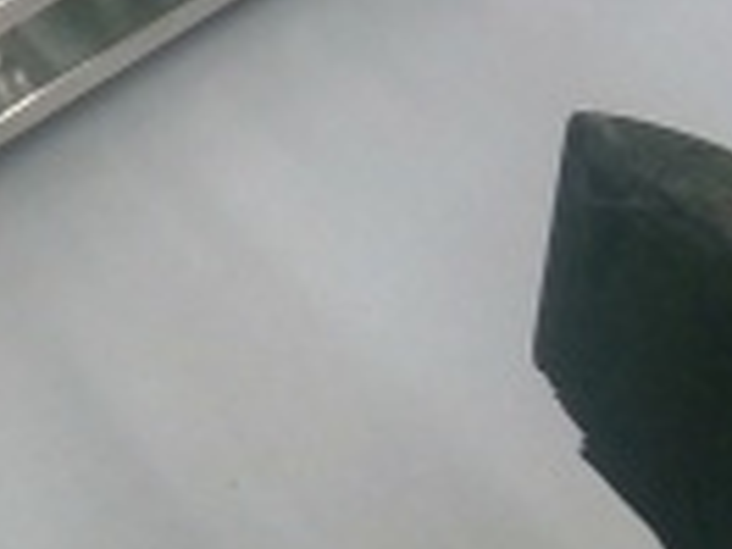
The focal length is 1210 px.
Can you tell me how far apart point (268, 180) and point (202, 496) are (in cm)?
6.1

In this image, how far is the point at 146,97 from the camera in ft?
0.749

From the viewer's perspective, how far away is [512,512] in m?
0.192

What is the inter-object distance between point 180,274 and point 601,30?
0.095 metres

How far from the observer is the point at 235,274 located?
0.210 metres

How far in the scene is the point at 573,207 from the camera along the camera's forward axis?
10.1 cm

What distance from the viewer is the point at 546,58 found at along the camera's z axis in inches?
9.42

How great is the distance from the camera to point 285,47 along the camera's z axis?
0.777 feet

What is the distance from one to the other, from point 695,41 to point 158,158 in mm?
103

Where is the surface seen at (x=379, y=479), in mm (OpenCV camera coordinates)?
(1, 31, 193)

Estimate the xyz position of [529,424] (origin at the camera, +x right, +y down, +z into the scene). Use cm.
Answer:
(2.4, 2.3, 20.0)

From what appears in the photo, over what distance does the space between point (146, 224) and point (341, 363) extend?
43 mm

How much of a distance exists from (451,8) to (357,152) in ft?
0.131

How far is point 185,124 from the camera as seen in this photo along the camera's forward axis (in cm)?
22.6

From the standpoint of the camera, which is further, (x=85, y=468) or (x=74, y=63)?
(x=74, y=63)

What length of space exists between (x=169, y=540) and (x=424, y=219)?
2.84 inches

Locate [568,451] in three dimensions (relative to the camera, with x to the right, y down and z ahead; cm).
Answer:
(2.9, 2.7, 19.8)

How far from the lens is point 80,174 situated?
0.716 ft

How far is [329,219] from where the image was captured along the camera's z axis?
0.711 ft
